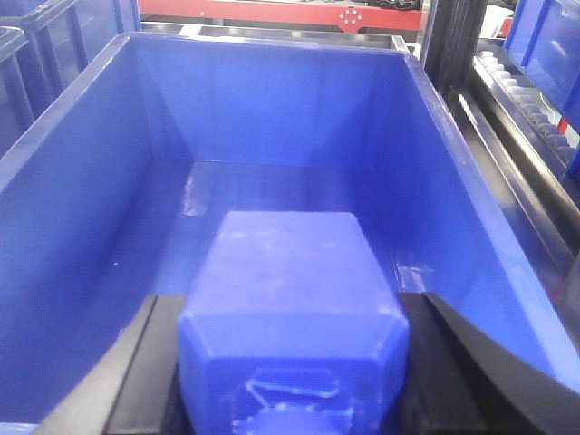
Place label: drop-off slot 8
I want to know how far point (x=96, y=131) is from the camera. Use a full sentence. -> Seen from the camera, point (x=96, y=131) lies at a depth of 17.2in.
Which is more close to camera, the shelf bin @ (x=82, y=181) or point (x=449, y=311)? Use a full sentence. -> Of the two, the shelf bin @ (x=82, y=181) and point (x=449, y=311), the one nearest the camera is point (x=449, y=311).
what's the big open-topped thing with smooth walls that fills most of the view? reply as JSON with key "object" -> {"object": "bin"}
Not the pixel distance, the real one: how far is the shelf bin @ (x=82, y=181) from point (x=446, y=56)? Use a full sentence. -> The estimated distance from point (x=446, y=56) to the shelf bin @ (x=82, y=181) is 27.4in.
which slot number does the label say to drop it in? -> 8
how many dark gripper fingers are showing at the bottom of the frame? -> two
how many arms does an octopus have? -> eight
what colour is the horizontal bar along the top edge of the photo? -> red
